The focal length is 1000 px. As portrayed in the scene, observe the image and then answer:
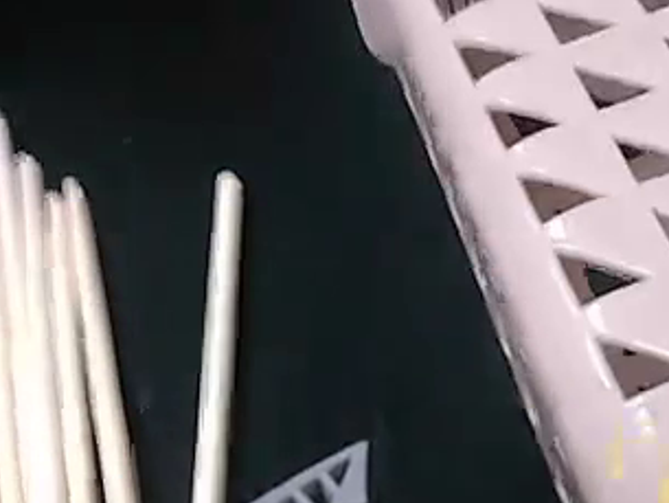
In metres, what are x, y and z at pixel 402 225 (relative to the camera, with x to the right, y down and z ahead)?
(0.016, -0.006, 0.231)

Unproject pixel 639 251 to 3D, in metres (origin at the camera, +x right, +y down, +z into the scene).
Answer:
(0.045, 0.000, 0.145)

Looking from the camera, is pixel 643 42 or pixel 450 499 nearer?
pixel 643 42

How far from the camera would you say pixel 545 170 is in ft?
0.513

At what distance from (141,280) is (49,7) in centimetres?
9.3

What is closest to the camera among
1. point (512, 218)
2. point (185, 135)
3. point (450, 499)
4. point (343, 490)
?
point (343, 490)

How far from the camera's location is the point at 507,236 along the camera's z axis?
15.4 centimetres

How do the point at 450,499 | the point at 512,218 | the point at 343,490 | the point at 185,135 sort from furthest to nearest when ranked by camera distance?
the point at 185,135 > the point at 450,499 > the point at 512,218 > the point at 343,490

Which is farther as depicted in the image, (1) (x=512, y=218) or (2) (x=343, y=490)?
(1) (x=512, y=218)

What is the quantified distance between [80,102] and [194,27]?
1.40 inches

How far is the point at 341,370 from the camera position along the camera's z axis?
21.9 centimetres

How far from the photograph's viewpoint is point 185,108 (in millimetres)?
261

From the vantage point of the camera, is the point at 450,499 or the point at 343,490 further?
the point at 450,499

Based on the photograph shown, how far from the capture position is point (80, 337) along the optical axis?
0.236m

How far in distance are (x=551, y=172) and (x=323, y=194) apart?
0.092m

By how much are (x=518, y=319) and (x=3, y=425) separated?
133mm

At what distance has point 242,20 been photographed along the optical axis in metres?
0.270

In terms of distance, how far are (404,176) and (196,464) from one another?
3.19 inches

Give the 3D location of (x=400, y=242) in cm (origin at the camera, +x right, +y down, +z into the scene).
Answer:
(1.5, -0.2, 22.9)

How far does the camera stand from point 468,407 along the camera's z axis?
208 mm

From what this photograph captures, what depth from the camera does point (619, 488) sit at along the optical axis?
131mm

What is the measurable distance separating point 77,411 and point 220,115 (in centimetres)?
8.1

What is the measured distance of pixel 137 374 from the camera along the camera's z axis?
0.754 feet
